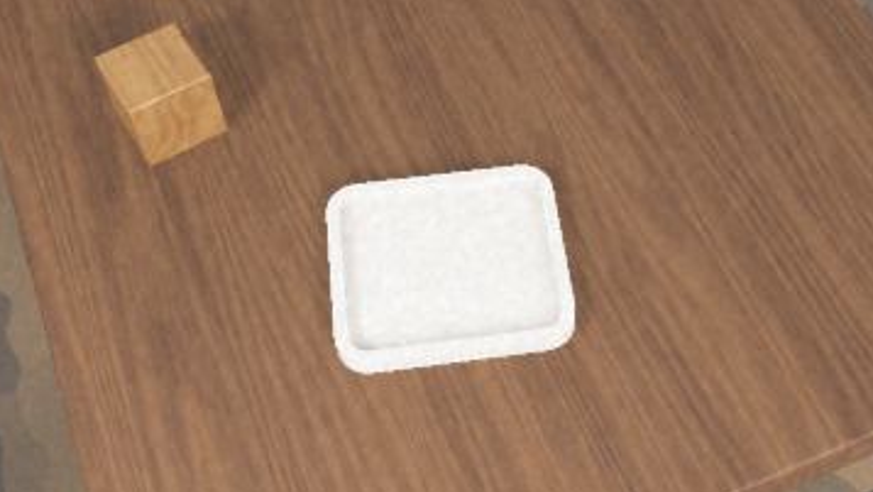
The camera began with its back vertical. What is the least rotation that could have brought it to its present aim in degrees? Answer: 56
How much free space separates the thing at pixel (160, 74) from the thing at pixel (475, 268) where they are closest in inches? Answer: 3.4
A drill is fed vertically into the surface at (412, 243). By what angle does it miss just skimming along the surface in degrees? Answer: 90
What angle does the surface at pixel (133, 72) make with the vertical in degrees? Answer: 90
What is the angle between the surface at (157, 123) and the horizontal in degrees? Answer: 90
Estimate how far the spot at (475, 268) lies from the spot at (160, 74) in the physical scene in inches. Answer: 8.0
